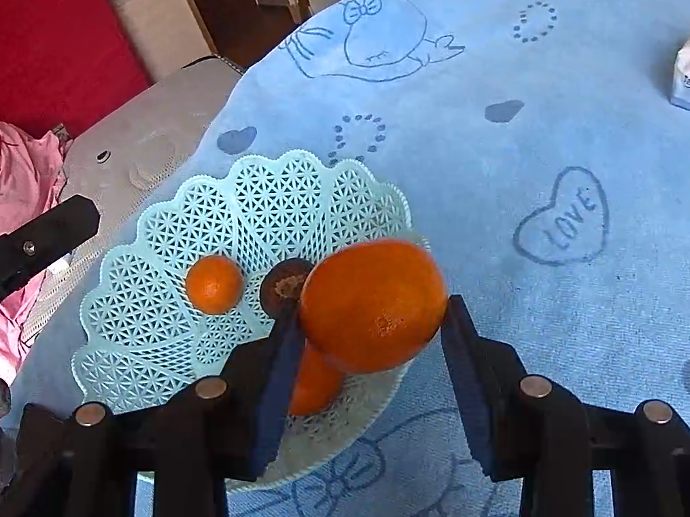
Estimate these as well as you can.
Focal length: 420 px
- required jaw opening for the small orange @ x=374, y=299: 0.04 m
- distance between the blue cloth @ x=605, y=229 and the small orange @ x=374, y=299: 0.18 m
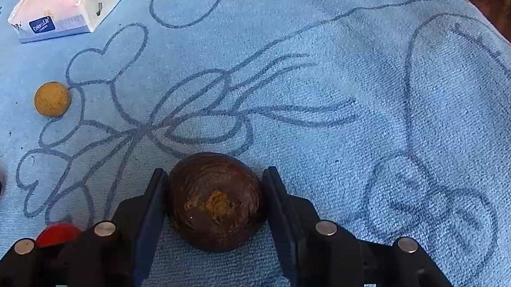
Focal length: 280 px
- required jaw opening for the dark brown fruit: 0.04 m
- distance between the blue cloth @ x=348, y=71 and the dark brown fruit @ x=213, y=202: 0.11 m
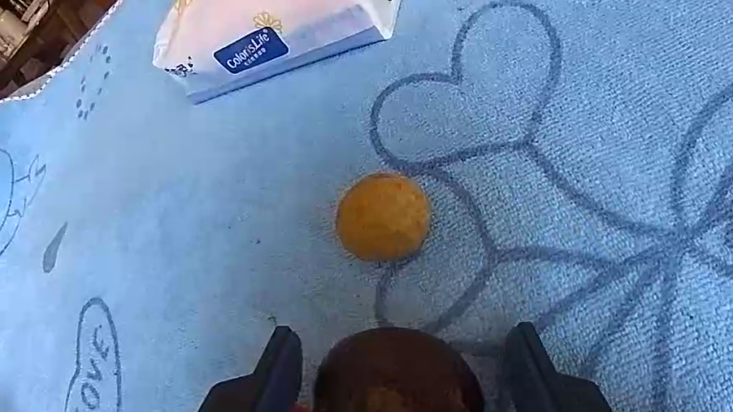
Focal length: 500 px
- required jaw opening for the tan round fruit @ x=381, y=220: 0.03 m
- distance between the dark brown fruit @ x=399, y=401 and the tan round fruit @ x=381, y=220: 0.05 m
